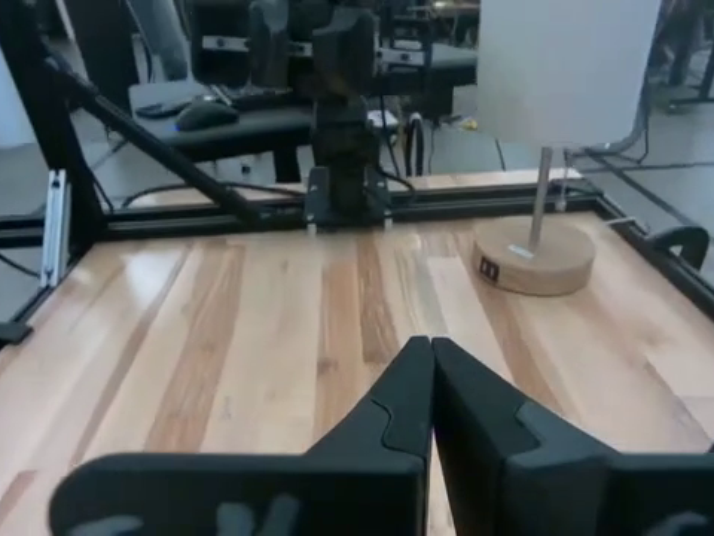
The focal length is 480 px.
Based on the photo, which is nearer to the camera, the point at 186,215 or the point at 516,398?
the point at 516,398

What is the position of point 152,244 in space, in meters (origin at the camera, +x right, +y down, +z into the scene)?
(-0.280, -0.032, 0.679)

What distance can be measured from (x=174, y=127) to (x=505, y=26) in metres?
0.704

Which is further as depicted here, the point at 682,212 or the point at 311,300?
the point at 682,212

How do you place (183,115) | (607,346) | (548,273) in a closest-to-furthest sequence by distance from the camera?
(607,346), (548,273), (183,115)

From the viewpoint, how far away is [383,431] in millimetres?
64

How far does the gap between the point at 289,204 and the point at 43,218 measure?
1.145ft

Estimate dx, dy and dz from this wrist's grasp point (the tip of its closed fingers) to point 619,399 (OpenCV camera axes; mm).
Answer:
(204, 92, 284)

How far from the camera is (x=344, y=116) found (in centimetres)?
62.5

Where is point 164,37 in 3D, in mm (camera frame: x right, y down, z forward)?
(-1147, -1371, 2942)

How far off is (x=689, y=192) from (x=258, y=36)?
10.253ft

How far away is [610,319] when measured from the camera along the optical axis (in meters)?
0.482

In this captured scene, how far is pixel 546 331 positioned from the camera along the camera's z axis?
1.557ft

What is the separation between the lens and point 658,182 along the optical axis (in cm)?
287.9

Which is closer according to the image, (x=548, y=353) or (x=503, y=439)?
(x=503, y=439)

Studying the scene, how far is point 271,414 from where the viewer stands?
0.405 metres

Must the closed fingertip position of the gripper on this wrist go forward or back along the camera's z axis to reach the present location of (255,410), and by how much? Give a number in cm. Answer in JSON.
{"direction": "forward", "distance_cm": 30.3}

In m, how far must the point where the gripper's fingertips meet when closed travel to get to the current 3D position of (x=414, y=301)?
0.426

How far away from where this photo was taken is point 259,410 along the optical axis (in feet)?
1.348

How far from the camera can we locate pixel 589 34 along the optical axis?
15.62 inches

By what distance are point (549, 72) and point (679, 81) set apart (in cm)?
486.7

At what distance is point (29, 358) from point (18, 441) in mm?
114

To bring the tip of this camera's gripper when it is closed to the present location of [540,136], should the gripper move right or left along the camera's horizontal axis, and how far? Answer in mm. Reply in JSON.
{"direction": "right", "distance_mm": 153}

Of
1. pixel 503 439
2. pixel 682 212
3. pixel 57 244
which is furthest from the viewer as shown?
pixel 682 212

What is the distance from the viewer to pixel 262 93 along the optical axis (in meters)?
1.021

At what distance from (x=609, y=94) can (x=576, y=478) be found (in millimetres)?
463

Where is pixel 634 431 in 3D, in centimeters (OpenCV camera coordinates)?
(21.8, 12.8, 36.5)
